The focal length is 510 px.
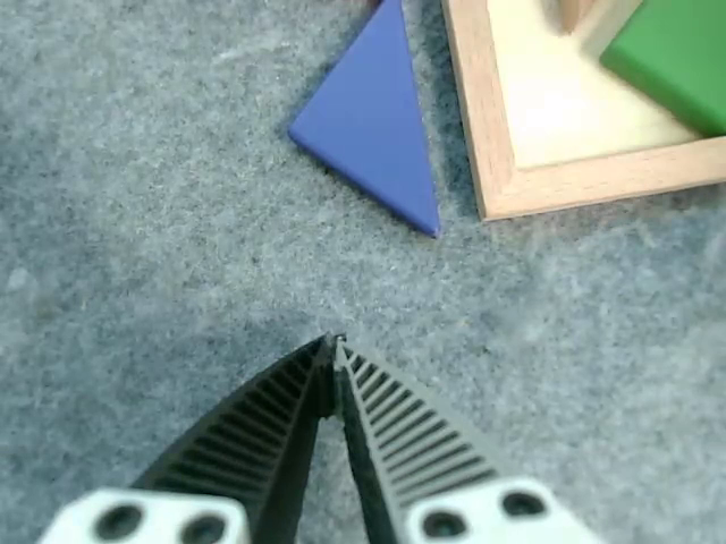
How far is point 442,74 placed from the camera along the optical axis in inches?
5.39

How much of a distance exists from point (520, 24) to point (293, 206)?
2.99 inches

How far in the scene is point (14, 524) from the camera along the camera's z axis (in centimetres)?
13.6

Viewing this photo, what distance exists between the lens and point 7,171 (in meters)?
0.14

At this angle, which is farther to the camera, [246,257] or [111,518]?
[246,257]

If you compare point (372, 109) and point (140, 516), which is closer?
point (140, 516)

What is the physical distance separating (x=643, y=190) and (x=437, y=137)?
0.05 m

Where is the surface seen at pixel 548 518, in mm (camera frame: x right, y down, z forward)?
(25, 34, 70)

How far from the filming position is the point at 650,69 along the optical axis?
0.403 ft

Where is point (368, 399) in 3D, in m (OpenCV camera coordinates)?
(0.001, 0.025, 0.100)

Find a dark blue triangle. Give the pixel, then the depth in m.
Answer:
(380, 126), 0.128 m

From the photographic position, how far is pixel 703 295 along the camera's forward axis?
12.5 cm

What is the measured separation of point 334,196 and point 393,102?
2.8 cm

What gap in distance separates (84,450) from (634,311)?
146 millimetres

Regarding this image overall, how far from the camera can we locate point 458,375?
0.13 meters

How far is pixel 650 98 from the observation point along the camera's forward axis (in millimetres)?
128

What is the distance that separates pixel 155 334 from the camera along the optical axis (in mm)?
138

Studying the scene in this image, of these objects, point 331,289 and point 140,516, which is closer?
point 140,516
